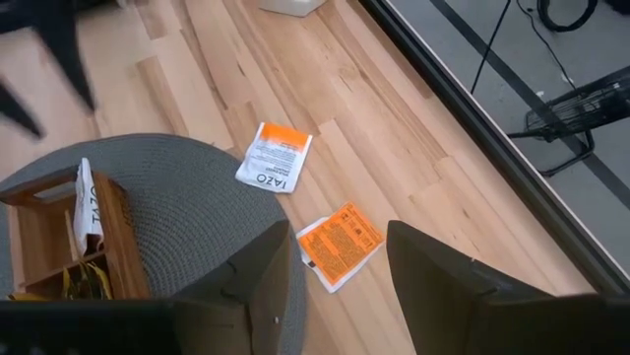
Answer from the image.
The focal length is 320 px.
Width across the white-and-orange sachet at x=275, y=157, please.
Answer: about 6.4 cm
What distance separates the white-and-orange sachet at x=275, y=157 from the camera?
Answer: about 34.9 cm
